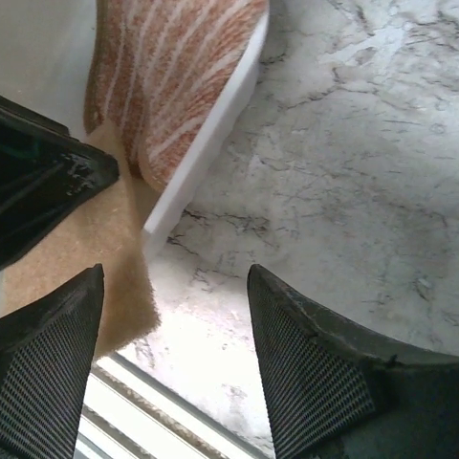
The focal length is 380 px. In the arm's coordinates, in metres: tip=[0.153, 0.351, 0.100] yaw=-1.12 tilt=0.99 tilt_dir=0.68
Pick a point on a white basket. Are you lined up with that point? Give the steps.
White basket: pixel (27, 48)
Spot straight below the gripper: (220, 270)
Offset right in the picture ≈ -0.119 m
Offset up in the picture ≈ 0.145 m
Picture right, in the arm's axes = (cos(yaw), sin(yaw)) = (cos(-1.12), sin(-1.12)) = (0.436, -0.900)
Picture up, in the arm's axes = (-sin(yaw), cos(yaw)) = (0.900, 0.436)
Move = offset right × picture right + offset up × picture up = -0.119 × (0.436, -0.900) + 0.145 × (0.900, 0.436) = (0.079, 0.170) m
Target = tip + move = (0.153, 0.351) + (0.079, 0.170) = (0.232, 0.521) m
Distance to move = √(0.079² + 0.170²) = 0.187 m
Lined up (within 0.02 m)? 0.187 ≥ 0.02, so no
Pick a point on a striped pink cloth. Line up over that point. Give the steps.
Striped pink cloth: pixel (166, 54)
Spot straight below the gripper: (220, 270)
Offset right in the picture ≈ -0.009 m
Offset up in the picture ≈ 0.105 m
Picture right, in the arm's axes = (cos(yaw), sin(yaw)) = (cos(-1.12), sin(-1.12)) = (0.436, -0.900)
Picture up, in the arm's axes = (-sin(yaw), cos(yaw)) = (0.900, 0.436)
Move = offset right × picture right + offset up × picture up = -0.009 × (0.436, -0.900) + 0.105 × (0.900, 0.436) = (0.091, 0.054) m
Target = tip + move = (0.153, 0.351) + (0.091, 0.054) = (0.244, 0.405) m
Distance to move = √(0.091² + 0.054²) = 0.106 m
Lined up before moving (within 0.02 m)? 0.106 ≥ 0.02, so no
